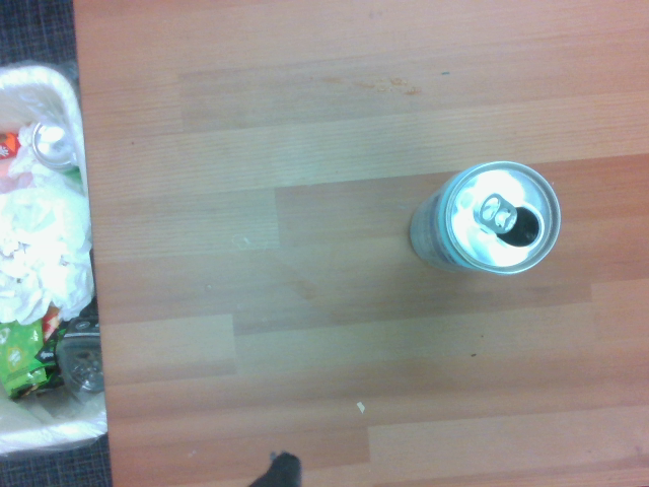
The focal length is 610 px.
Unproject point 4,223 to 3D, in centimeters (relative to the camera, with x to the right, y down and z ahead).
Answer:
(-33.3, -1.4, 64.3)

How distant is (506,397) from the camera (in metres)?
0.437

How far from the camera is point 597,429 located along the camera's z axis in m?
0.435

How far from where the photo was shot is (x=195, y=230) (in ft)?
1.455

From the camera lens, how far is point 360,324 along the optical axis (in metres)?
0.440

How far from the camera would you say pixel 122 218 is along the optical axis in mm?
445

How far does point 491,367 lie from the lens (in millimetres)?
438

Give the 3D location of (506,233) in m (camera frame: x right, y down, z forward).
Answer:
(0.084, -0.002, 0.288)

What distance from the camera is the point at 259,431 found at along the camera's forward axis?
17.29 inches

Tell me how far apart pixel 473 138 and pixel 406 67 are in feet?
0.229

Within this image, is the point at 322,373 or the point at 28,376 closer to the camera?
the point at 322,373

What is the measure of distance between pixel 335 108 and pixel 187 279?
0.163 meters

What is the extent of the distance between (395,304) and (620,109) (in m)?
0.210

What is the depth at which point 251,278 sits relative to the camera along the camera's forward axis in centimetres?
44.2

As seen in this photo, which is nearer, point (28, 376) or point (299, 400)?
point (299, 400)

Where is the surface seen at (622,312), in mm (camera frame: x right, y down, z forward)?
(208, 53, 437)

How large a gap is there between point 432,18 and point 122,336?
0.317 m

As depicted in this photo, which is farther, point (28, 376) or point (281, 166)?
point (28, 376)

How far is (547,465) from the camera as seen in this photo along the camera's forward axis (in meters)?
0.435

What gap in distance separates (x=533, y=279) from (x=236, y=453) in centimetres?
24.4

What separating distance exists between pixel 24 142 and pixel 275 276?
34.2cm
